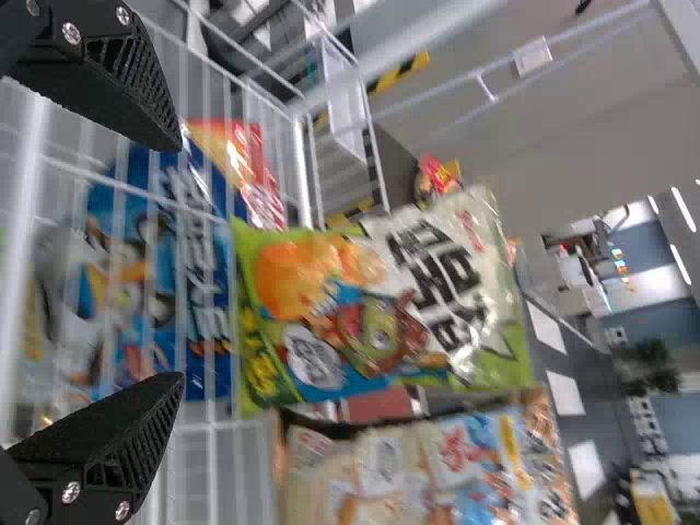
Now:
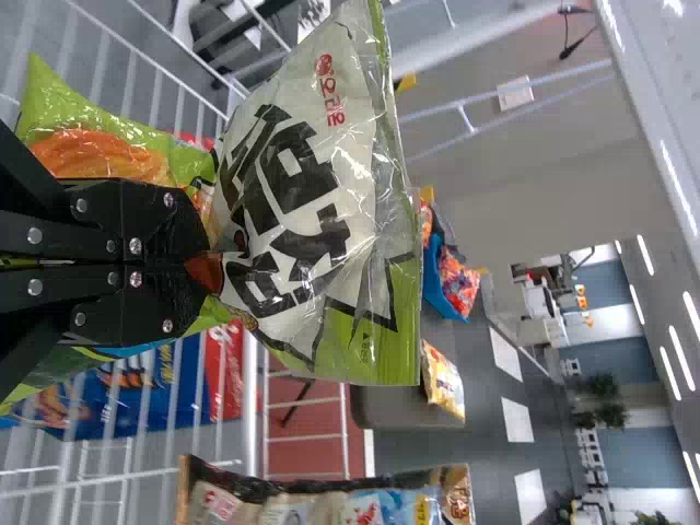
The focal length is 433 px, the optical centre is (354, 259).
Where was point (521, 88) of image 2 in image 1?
[538, 48]
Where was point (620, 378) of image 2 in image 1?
[670, 342]
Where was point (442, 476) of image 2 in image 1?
[521, 397]
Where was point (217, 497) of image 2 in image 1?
[311, 436]
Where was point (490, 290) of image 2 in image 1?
[524, 264]
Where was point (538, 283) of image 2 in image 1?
[573, 252]
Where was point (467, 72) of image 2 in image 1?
[481, 42]
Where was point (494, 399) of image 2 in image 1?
[539, 374]
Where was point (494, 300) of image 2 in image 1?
[529, 273]
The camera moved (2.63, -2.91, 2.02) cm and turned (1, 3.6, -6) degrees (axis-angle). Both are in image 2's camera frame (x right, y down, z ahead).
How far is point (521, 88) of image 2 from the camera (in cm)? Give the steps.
Same point in image 1: (538, 48)
Lens distortion: small
Without the rotation = (538, 48) rotated by (-1, -3.6, 6) degrees = (525, 81)
Parallax in y = 81 − 88 = -7 px, too small to triangulate
Estimated depth ≈ 150.9 cm
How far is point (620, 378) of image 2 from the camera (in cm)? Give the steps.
Same point in image 1: (670, 342)
Lens distortion: small
Without the rotation = (670, 342) rotated by (-1, -3.6, 6) degrees = (621, 376)
Parallax in y = 376 − 378 = -2 px, too small to triangulate
Estimated depth ≈ 685.1 cm
